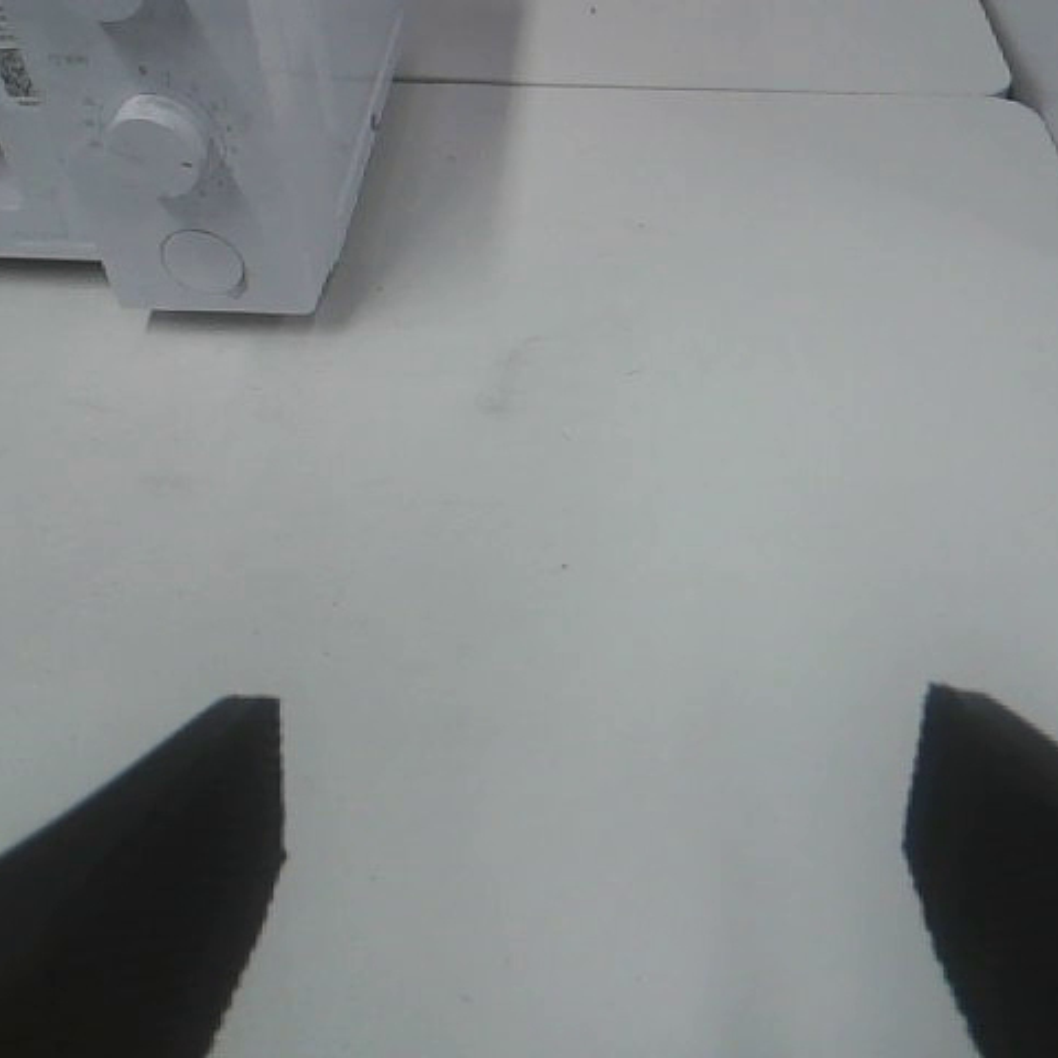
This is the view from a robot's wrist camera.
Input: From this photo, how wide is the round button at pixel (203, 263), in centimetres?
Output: 3.5 cm
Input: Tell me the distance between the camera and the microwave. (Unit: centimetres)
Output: 43.2 cm
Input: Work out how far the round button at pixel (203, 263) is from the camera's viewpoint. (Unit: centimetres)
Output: 49.4 cm
